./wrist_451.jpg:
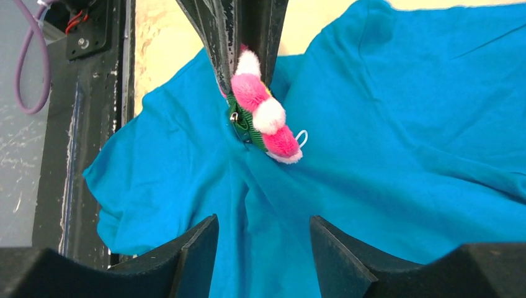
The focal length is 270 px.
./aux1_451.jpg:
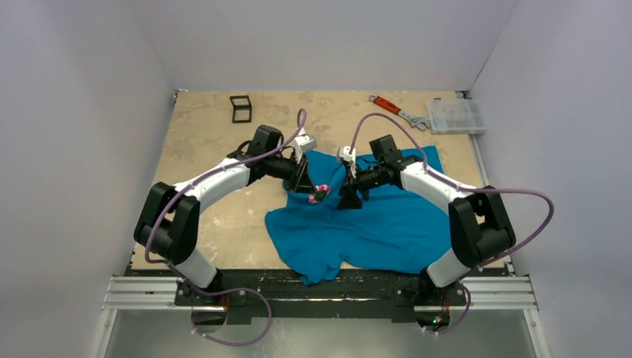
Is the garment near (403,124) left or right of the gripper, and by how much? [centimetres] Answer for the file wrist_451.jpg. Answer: right 11.7cm
